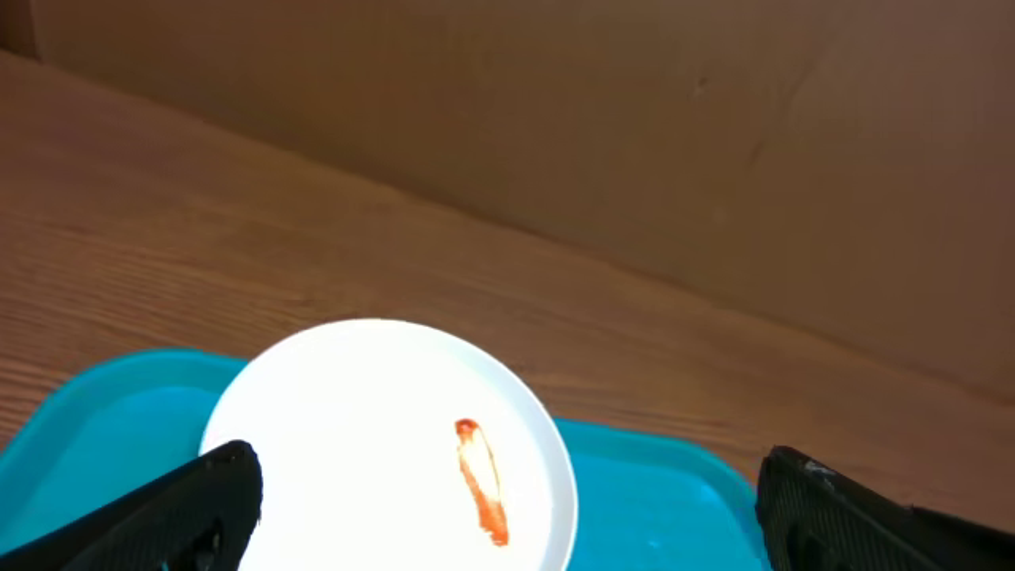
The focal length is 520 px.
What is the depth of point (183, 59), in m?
0.56
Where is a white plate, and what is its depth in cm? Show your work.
Pixel: (346, 403)
Edge pixels: (202, 444), (562, 444)
Size in pixels = 562 - 202 = 360 px
True size ≈ 18.5 cm
Depth = focal length · true size / size in pixels = 520 · 18.5 / 360 = 26.7 cm
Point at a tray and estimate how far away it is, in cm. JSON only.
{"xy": [111, 433], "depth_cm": 24.3}
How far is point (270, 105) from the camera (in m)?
0.58
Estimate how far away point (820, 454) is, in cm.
46.8
